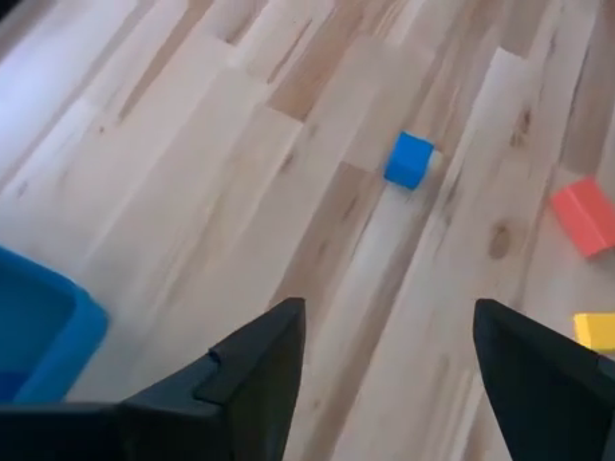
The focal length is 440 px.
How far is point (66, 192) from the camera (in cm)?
33.8
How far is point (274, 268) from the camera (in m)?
0.34
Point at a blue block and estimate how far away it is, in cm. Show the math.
Pixel: (406, 166)
Endpoints: (400, 184), (417, 139)
Size in the image = √((417 − 400)² + (184 − 139)²) = 48 px
True size ≈ 3.9 cm
Distance from the camera = focal length × true size ÷ size in the image = 440 × 3.9 ÷ 48 = 35.8 cm
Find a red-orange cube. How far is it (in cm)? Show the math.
Pixel: (588, 219)
Endpoints: (568, 187), (609, 248)
Size in the image = √((609 − 568)² + (248 − 187)²) = 73 px
True size ≈ 6.0 cm
Distance from the camera = focal length × true size ÷ size in the image = 440 × 6.0 ÷ 73 = 36.2 cm
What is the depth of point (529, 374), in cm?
8.2
